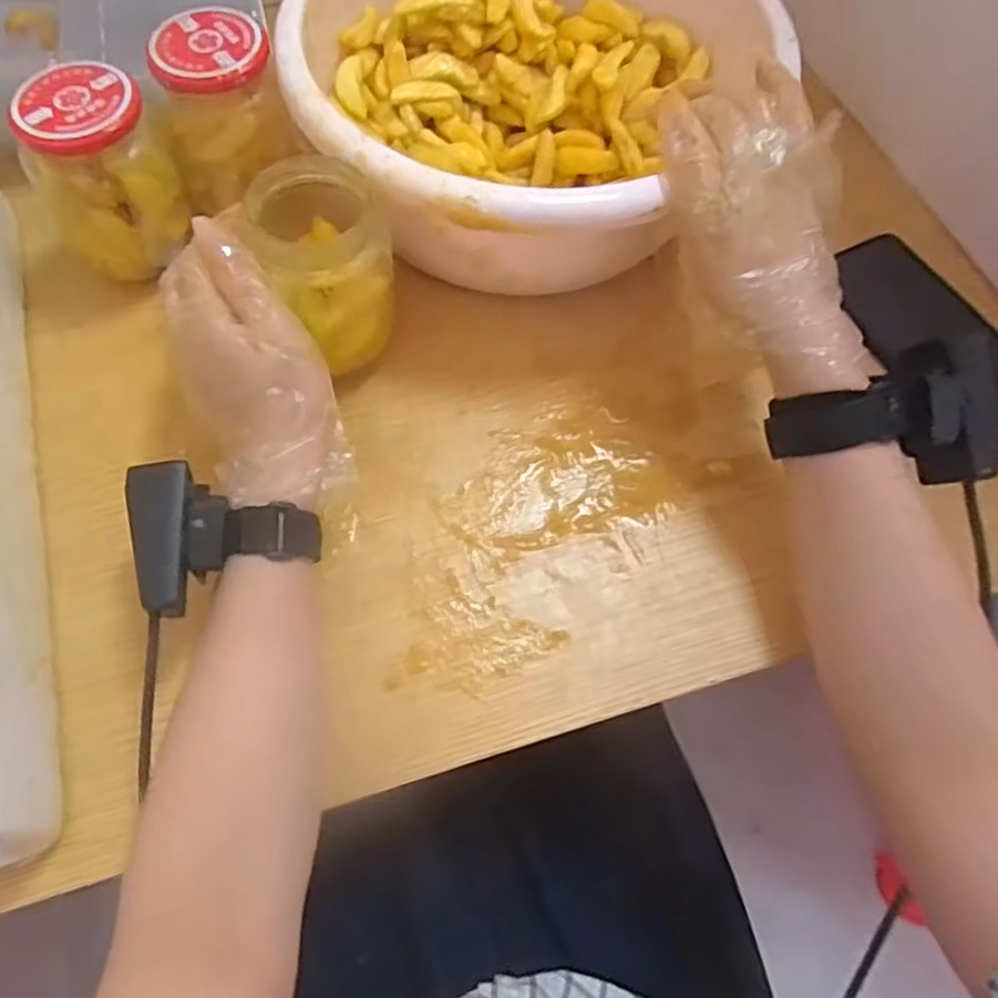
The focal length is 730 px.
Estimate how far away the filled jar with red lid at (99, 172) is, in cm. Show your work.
Endpoints: (48, 67), (152, 280)
True span ≈ 14.5 cm
Span in pixels = √((152 − 48)² + (280 − 67)²) = 237 px
Distance from the camera = focal length × true span ÷ span in pixels = 730 × 14.5 ÷ 237 = 44.7 cm
